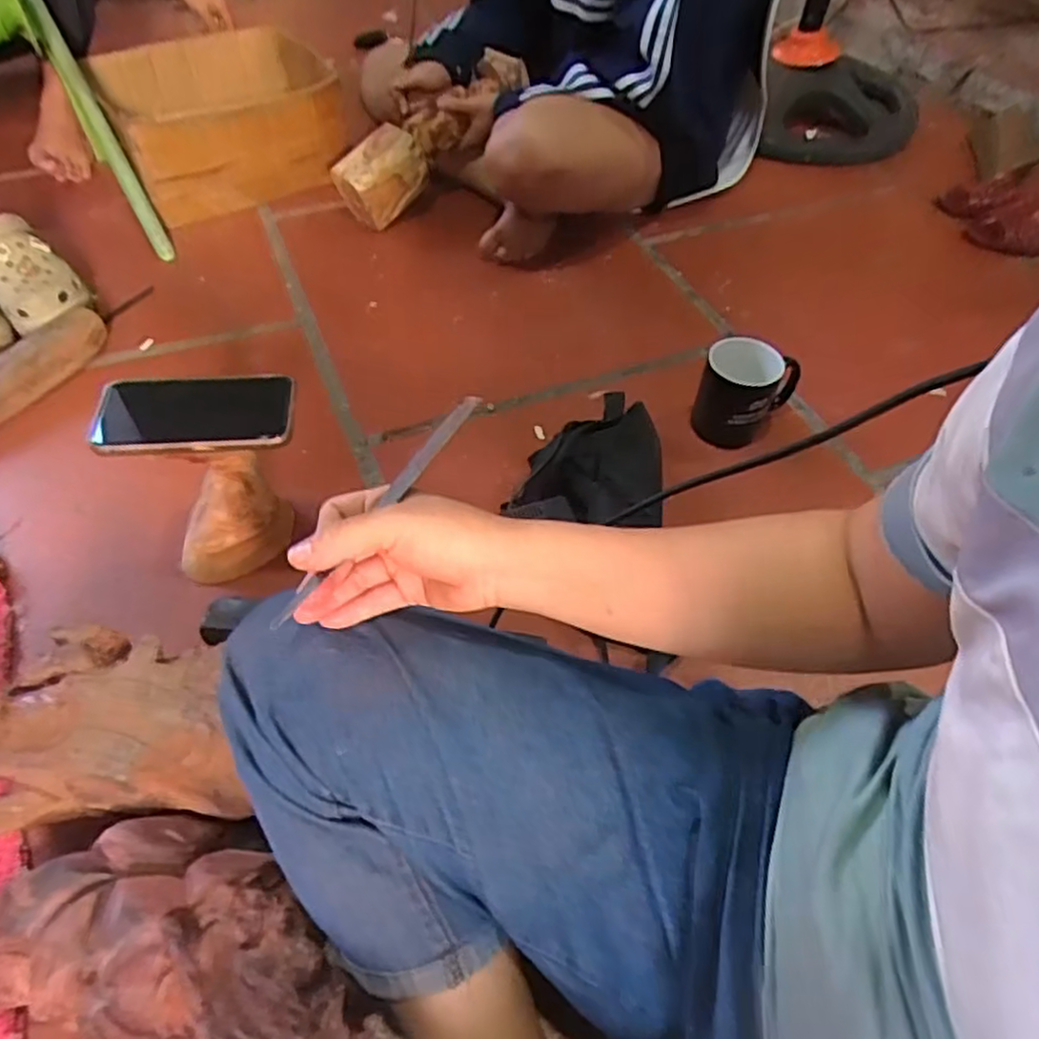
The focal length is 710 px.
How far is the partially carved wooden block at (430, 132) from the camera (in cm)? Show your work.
Endpoints: (505, 54), (349, 210)
Physical span ≈ 32.0 cm
Span in the image = √((505 - 349)² + (210 - 54)²) = 221 px
Distance = focal length · physical span / span in the image = 710 · 32.0 / 221 = 102.8 cm
